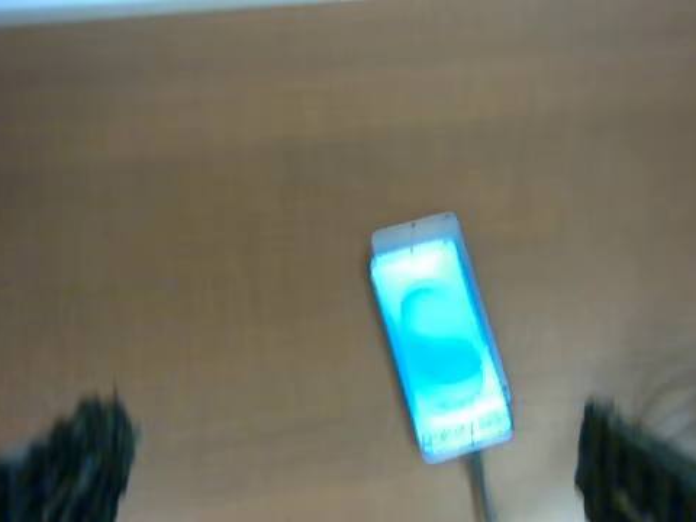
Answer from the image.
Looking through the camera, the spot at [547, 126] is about 0.40 m away.
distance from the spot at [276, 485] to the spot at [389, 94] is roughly 0.32 m
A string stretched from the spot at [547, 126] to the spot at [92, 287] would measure 0.39 m.
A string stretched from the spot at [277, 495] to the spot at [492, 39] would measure 0.42 m.
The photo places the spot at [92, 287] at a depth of 0.36 m.
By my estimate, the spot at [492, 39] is 0.41 m from the camera.
